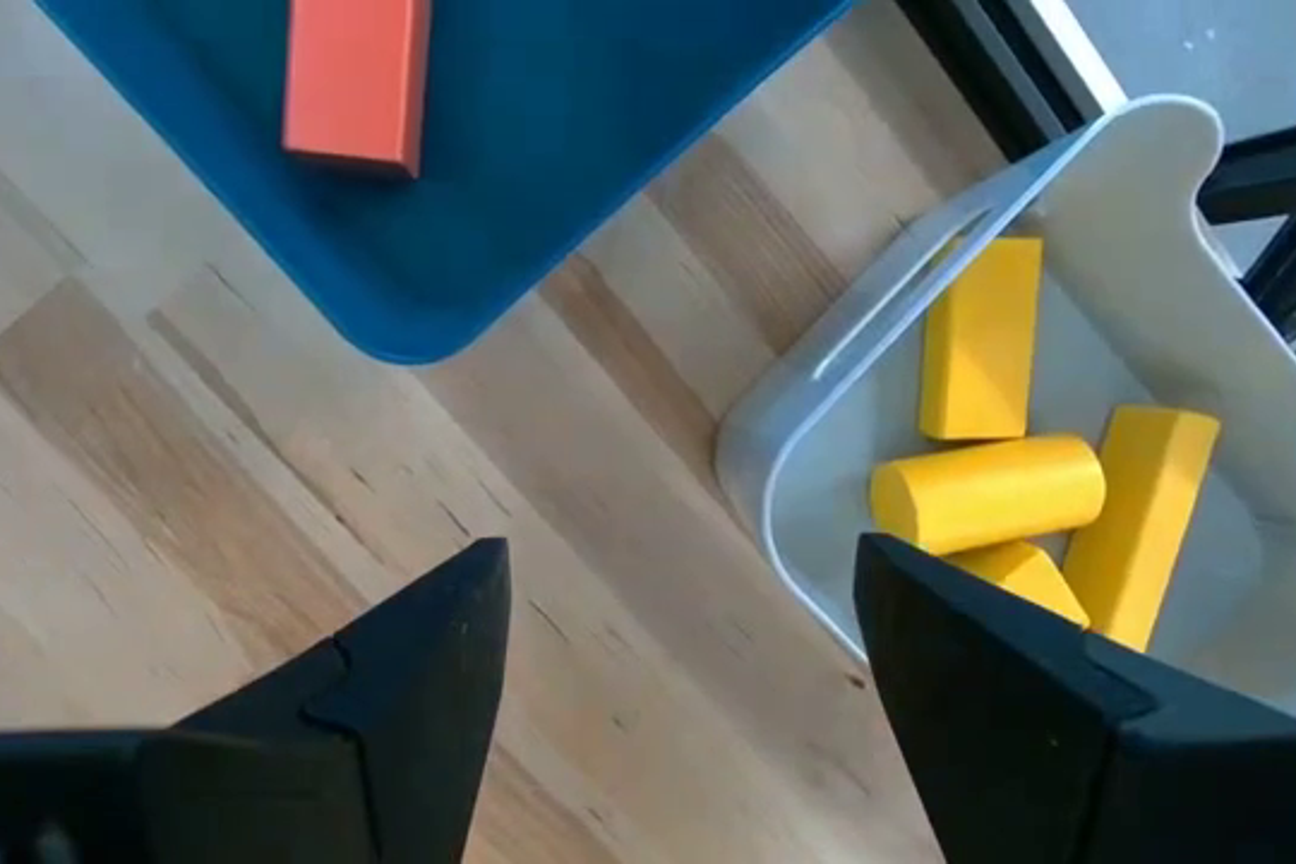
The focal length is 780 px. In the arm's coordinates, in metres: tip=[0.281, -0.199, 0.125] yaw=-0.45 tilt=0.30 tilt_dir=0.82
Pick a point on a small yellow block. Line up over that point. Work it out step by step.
Small yellow block: at (963, 500)
Where the gripper would land: (611, 459)
Gap right in the picture ≈ 0.100 m
Gap up in the picture ≈ -0.009 m
Picture right, in the arm's axes = (cos(yaw), sin(yaw)) = (cos(-0.45), sin(-0.45)) = (0.900, -0.435)
Picture up, in the arm's axes = (-sin(yaw), cos(yaw)) = (0.435, 0.900)
Move = gap right × picture right + gap up × picture up = 0.100 × (0.900, -0.435) + (-0.009) × (0.435, 0.900) = (0.086, -0.052) m
Goal = tip + move = (0.281, -0.199) + (0.086, -0.052) = (0.367, -0.251) m
Distance to move = √(0.086² + (-0.052)²) = 0.100 m
Already lined up (within 0.02 m)? 0.100 ≥ 0.02, so no
